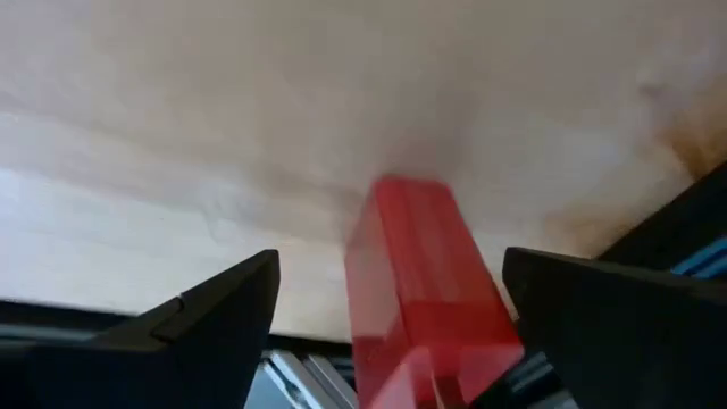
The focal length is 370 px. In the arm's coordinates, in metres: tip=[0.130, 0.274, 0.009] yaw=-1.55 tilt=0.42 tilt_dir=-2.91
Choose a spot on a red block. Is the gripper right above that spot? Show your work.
Red block: at (435, 336)
Where the gripper would land: (399, 267)
Error right in the image ≈ 0.001 m
Error up in the image ≈ 0.016 m, after correcting for the viewing angle (in raw pixels, the point is below the landing spot)
Image right, in the arm's axes = (cos(yaw), sin(yaw)) = (cos(-1.55), sin(-1.55)) = (0.021, -1.000)
Image up, in the arm's axes = (-sin(yaw), cos(yaw)) = (1.000, 0.021)
Move = error right · image right + error up · image up = 0.001 · (0.021, -1.000) + 0.016 · (1.000, 0.021) = (0.016, -0.001) m
Target = tip + move = (0.130, 0.274) + (0.016, -0.001) = (0.146, 0.273) m
Length of the move = √(0.016² + (-0.001)²) = 0.016 m
Lined up (within 0.02 m)? 0.016 < 0.02, so yes
